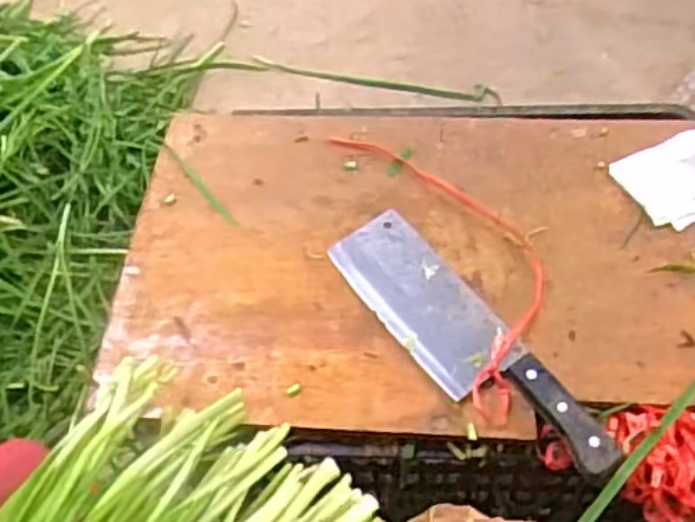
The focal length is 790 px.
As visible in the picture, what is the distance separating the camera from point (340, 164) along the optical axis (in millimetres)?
712

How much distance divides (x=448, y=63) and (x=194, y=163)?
0.604m

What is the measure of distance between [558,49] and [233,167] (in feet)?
2.327

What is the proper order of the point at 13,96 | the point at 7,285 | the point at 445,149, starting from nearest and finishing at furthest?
the point at 445,149 → the point at 7,285 → the point at 13,96

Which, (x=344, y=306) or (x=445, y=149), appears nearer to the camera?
(x=344, y=306)

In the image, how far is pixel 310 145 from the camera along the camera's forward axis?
2.386ft

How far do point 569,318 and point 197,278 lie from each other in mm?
302

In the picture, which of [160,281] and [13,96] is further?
[13,96]

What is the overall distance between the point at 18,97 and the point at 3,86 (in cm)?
3.2

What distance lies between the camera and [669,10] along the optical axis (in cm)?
124.0

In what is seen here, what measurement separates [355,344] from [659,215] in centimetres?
27.7

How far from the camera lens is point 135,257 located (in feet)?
2.220

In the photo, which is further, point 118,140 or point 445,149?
point 118,140

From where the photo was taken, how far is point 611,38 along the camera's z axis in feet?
4.021

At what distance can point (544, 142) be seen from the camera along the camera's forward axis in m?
0.703

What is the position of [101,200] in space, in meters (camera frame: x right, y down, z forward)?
(-0.310, -0.076, 1.024)

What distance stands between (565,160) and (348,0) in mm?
688

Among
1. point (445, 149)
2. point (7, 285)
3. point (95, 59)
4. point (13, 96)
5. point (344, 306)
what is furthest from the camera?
point (95, 59)

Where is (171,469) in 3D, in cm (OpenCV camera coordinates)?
(-8.6, 10.2, 39.4)

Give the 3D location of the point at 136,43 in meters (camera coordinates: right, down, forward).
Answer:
(-0.322, -0.333, 1.236)

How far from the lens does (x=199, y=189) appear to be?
710 millimetres

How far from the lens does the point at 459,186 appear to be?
689mm

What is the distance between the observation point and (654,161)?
674 millimetres
